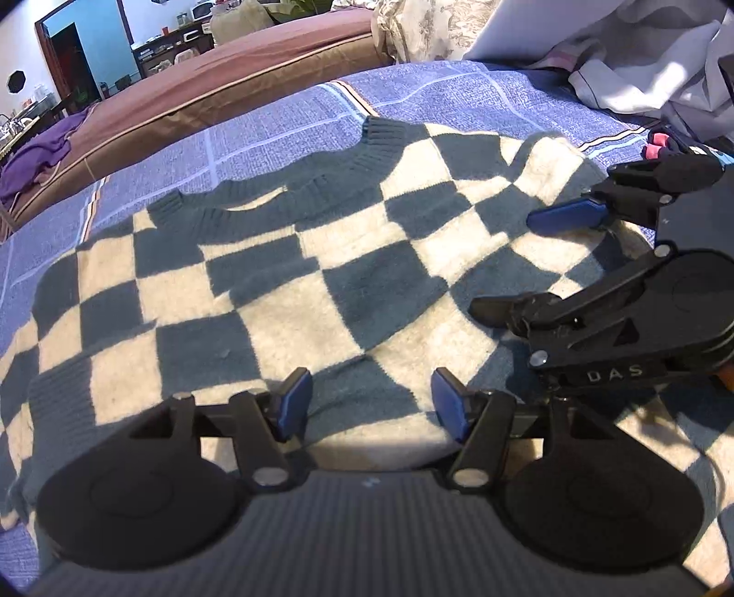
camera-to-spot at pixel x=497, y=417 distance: 0.086 metres
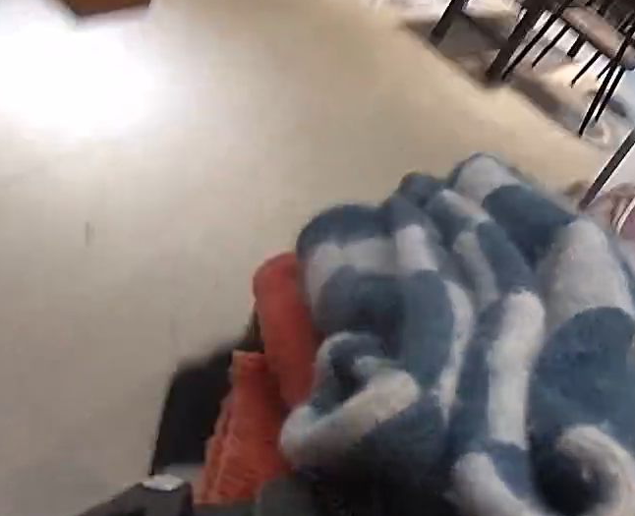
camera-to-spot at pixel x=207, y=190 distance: 1.957 metres
